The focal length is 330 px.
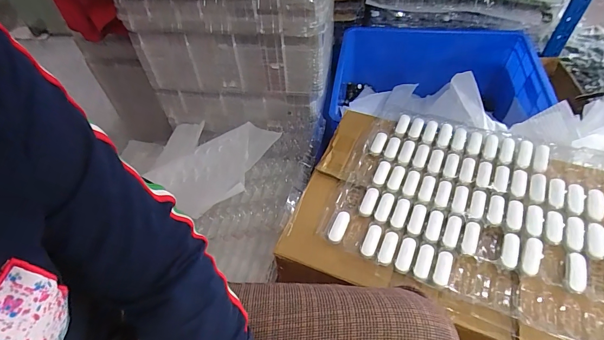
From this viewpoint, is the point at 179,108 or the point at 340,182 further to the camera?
the point at 179,108

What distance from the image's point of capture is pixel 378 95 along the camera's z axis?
1236 millimetres

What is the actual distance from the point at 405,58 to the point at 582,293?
0.939 meters

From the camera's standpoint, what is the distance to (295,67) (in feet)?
2.596

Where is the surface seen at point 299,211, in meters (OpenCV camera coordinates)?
(-0.005, 0.082, 0.656)

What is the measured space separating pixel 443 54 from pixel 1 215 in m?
1.305

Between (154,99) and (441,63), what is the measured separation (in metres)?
1.004

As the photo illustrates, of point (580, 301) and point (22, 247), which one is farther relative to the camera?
point (580, 301)

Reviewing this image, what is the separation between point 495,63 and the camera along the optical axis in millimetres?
1173

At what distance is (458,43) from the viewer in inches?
45.80

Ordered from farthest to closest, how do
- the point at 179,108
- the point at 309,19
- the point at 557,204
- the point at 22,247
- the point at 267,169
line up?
the point at 179,108
the point at 267,169
the point at 309,19
the point at 557,204
the point at 22,247

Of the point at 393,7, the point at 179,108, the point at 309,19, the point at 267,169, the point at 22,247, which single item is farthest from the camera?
the point at 393,7

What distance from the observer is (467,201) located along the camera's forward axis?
24.77 inches

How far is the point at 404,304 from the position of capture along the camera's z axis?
0.336 meters

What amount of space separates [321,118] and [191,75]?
35.0cm

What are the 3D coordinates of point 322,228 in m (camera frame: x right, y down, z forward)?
(0.038, 0.106, 0.600)

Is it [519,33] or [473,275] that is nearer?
[473,275]

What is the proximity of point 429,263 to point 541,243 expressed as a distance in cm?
19.3

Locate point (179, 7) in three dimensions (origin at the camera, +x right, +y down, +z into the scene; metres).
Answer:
(-0.267, -0.353, 0.724)

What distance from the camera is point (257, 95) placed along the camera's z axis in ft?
2.859

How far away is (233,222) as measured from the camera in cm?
73.2

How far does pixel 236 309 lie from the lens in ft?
1.040

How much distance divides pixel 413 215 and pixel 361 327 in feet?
1.106
